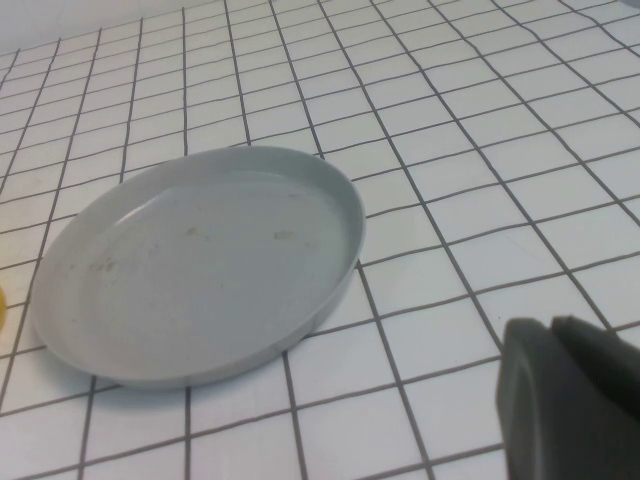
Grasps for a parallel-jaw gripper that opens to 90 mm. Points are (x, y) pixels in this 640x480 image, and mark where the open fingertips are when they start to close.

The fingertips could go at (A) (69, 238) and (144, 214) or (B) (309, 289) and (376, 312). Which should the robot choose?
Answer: B

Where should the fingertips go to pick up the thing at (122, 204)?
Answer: [[77, 419], [137, 337]]

